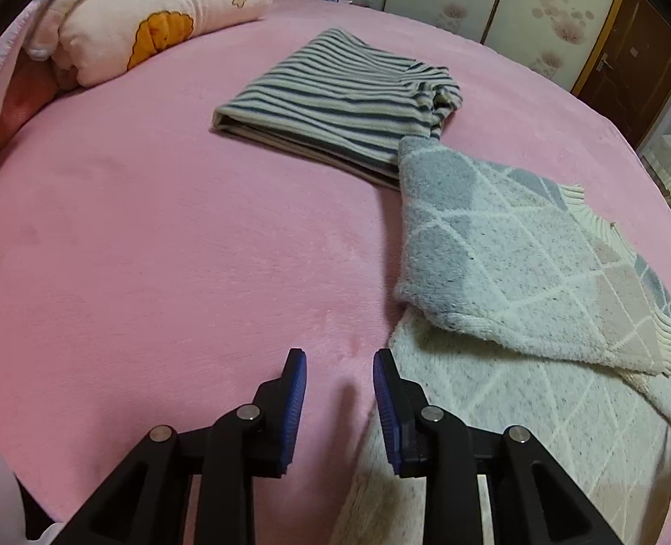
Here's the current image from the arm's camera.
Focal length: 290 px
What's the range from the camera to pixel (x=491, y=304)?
14.7 centimeters

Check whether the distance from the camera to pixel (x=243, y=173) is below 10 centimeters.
nope

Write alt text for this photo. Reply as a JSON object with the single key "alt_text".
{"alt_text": "An open black gripper above a pink bed with a folded striped garment and a partly folded sweater on it."}

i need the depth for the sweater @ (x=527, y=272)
16.8 centimeters

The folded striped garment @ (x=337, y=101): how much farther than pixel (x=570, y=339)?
10.0 centimeters

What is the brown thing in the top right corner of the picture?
A door

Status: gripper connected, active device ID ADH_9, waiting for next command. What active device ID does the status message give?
The active device ID is ADH_9.

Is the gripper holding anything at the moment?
No, its jaws are open with nothing held between them.

